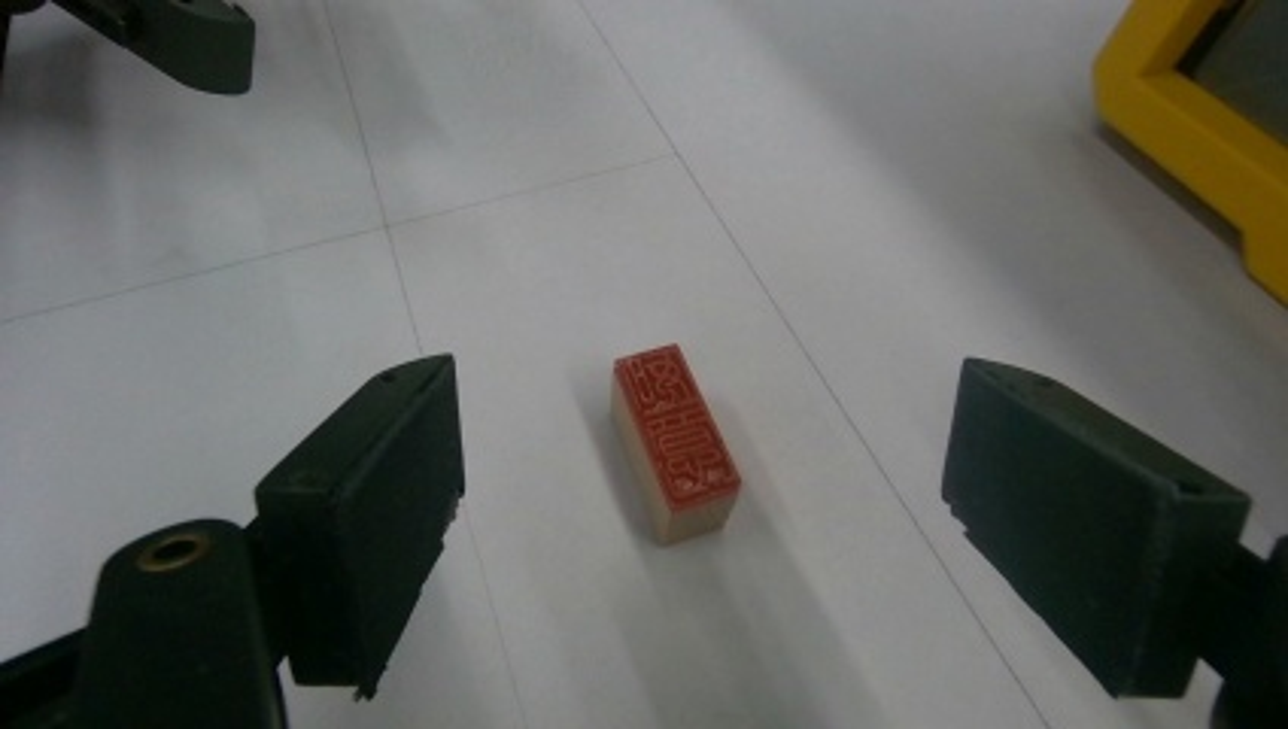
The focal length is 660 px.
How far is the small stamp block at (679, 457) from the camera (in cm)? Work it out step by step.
Real size ~ 3.9 cm
Edge pixels: (641, 353), (706, 530)
Size in pixels = sqrt((706 - 641)**2 + (530 - 353)**2) = 189 px
Depth = focal length * real size / size in pixels = 660 * 3.9 / 189 = 13.6 cm
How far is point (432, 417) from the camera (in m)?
0.087
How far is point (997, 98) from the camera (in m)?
0.235
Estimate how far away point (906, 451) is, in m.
0.158
